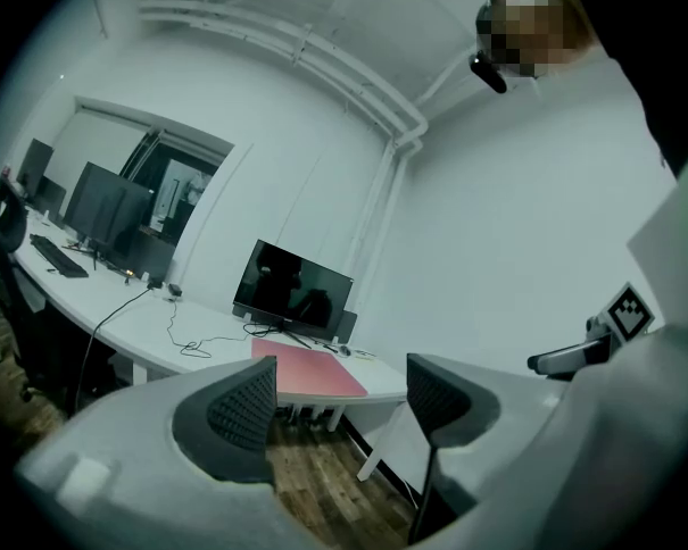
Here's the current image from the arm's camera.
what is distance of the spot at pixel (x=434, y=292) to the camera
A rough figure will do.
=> 1.1 metres
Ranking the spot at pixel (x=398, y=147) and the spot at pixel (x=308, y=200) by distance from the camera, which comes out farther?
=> The spot at pixel (x=398, y=147)
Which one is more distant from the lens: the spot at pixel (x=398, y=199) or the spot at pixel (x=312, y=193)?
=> The spot at pixel (x=398, y=199)
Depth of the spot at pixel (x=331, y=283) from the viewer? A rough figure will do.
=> 1.0 metres
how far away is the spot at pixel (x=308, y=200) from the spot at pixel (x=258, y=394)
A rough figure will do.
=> 1.3 metres
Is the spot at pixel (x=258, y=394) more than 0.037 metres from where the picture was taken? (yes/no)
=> Yes
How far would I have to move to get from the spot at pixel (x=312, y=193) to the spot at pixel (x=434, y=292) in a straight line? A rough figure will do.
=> 1.1 metres
